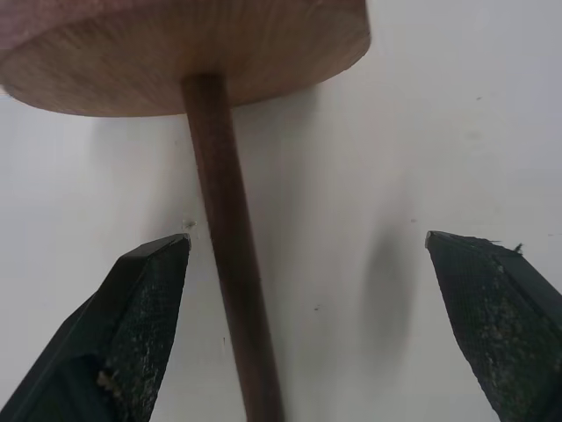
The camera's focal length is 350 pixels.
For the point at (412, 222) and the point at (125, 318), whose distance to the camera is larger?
The point at (412, 222) is the more distant one.
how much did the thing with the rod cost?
i can't tell its price from the photo.
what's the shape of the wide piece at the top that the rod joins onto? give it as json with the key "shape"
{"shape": "round"}
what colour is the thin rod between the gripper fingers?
dark reddish brown
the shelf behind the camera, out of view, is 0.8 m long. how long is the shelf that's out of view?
0.8 m
